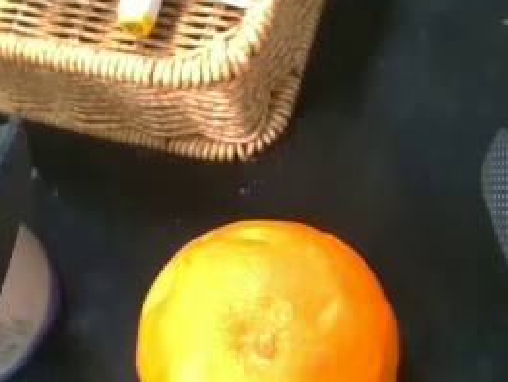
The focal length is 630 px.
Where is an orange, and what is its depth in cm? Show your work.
Position in the image: (268, 348)
Endpoints: (135, 340), (398, 366)
Size in the image = √((398 - 135)² + (366 - 340)²) = 264 px
Real size ≈ 6.8 cm
Distance = focal length · real size / size in the image = 630 · 6.8 / 264 = 16.2 cm
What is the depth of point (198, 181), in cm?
24.2
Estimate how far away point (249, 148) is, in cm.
23.4
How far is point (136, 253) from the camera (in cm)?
23.7
